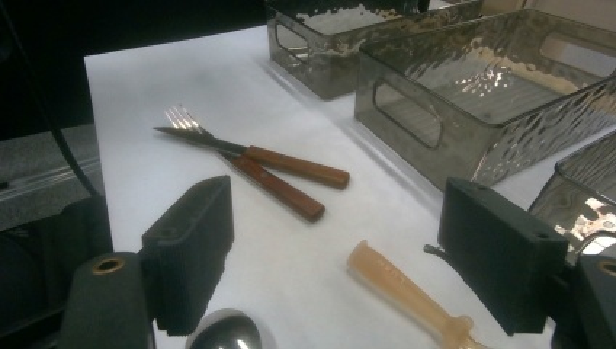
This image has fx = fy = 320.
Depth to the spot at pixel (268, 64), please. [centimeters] 44.4 cm
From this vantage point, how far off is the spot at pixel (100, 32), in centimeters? 109.7 cm
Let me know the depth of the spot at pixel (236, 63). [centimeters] 44.9 cm
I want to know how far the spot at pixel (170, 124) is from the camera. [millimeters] 341 mm
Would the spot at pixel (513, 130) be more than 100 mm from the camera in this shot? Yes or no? yes
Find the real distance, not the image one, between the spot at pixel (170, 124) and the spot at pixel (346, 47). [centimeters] 20.7 cm
